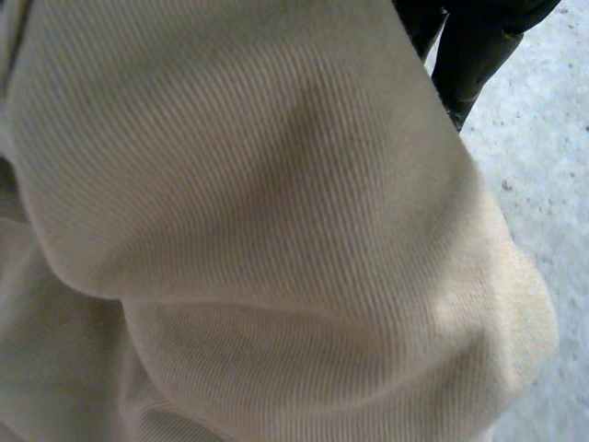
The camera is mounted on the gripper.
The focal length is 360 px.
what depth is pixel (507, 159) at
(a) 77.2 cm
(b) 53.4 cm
(b)
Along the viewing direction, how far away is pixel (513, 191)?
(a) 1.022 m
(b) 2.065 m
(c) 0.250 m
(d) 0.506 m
(d)
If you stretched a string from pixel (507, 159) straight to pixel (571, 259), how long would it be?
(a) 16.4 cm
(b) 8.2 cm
(a)
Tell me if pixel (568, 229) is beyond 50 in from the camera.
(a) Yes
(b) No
(b)
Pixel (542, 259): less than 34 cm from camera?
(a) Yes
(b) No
(b)
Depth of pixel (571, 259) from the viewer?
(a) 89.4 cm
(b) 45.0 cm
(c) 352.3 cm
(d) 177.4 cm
(b)
